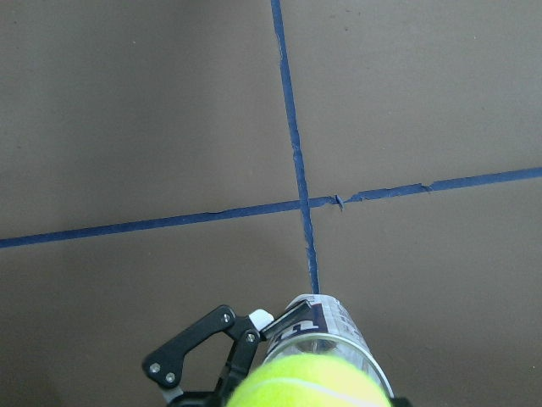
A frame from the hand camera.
**What's the 3D distance pixel column 515, row 244 to pixel column 510, row 267? Report lengths in inches.**
1.0 inches

**Between pixel column 64, row 354 and pixel column 146, row 175, how far is it? Report lengths in inches.**
8.6 inches

**What depth does the camera see pixel column 515, row 244 at? Report lengths in inches.**
15.9 inches

